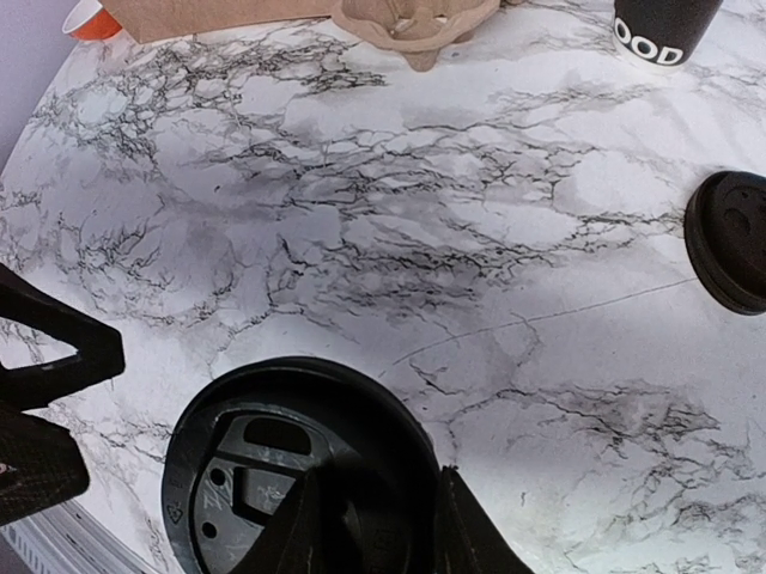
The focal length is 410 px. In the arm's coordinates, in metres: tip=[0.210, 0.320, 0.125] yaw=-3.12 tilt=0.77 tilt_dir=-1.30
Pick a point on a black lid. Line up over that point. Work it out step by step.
Black lid: pixel (724, 226)
Going straight down, the gripper lands at: (377, 492)
Gap right in the picture ≈ 0.176 m
Gap up in the picture ≈ 0.099 m
Picture right, in the arm's axes = (cos(yaw), sin(yaw)) = (cos(-3.12), sin(-3.12)) = (-1.000, -0.022)
Picture up, in the arm's axes = (-sin(yaw), cos(yaw)) = (0.022, -1.000)
Move = gap right × picture right + gap up × picture up = 0.176 × (-1.000, -0.022) + 0.099 × (0.022, -1.000) = (-0.174, -0.103) m
Target = tip + move = (0.210, 0.320) + (-0.174, -0.103) = (0.036, 0.217) m
Distance to move = √((-0.174)² + (-0.103)²) = 0.202 m
Lined up to begin with (within 0.02 m)? 0.202 ≥ 0.02, so no
